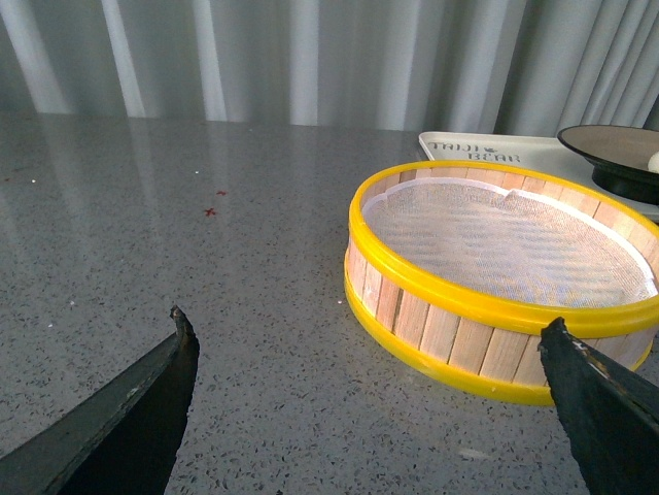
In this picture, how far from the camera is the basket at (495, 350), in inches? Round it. 9
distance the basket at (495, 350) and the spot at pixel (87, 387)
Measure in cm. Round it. 23
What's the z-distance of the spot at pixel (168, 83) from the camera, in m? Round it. 0.68
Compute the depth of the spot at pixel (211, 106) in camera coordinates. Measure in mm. 687
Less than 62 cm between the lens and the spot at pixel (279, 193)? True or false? true
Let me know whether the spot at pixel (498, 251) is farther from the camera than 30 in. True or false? false
